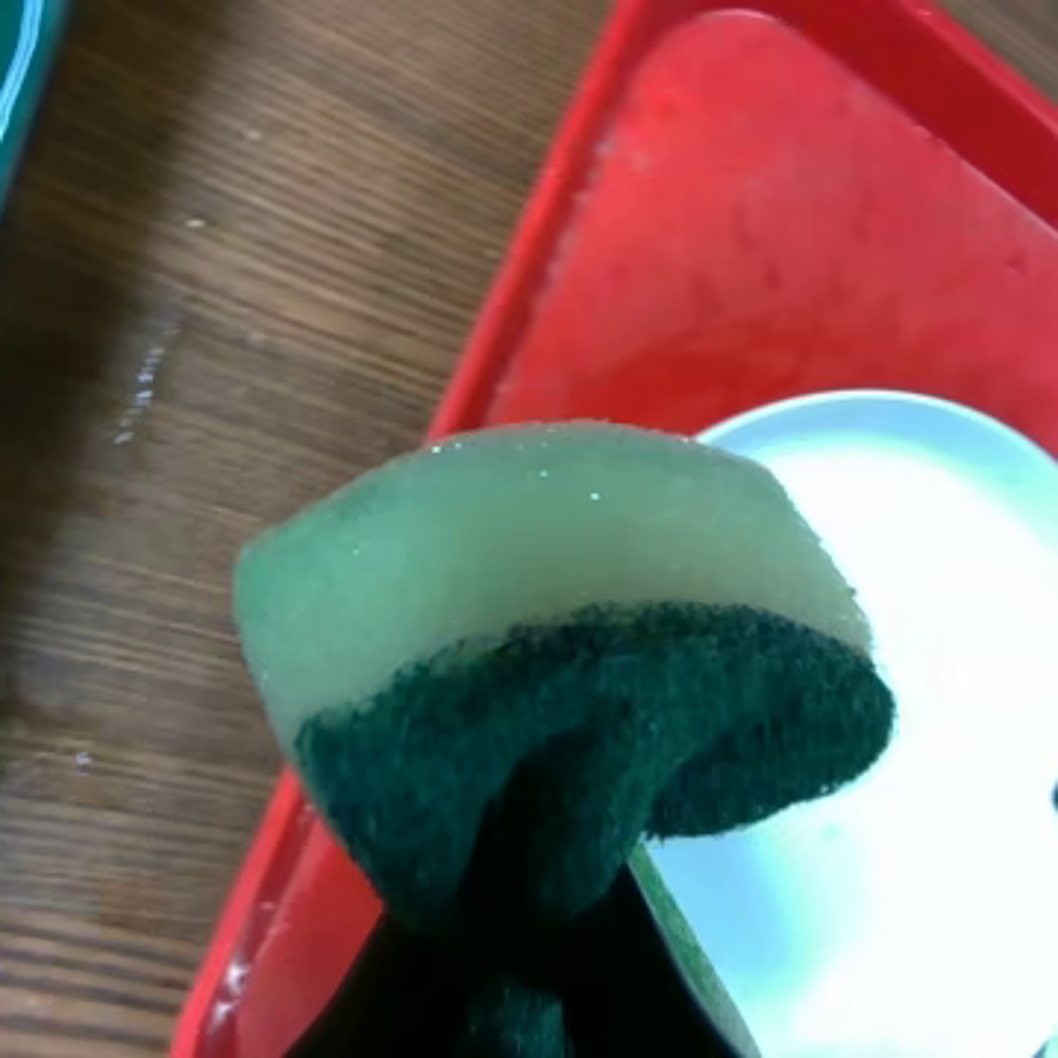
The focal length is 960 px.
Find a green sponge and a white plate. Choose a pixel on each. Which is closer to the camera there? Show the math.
Green sponge: pixel (553, 621), depth ≈ 6.6 cm
White plate: pixel (906, 912), depth ≈ 25.3 cm
Depths: 6.6 < 25.3
Answer: green sponge
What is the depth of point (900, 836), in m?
0.248
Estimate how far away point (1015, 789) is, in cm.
25.8
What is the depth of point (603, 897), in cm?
7.3
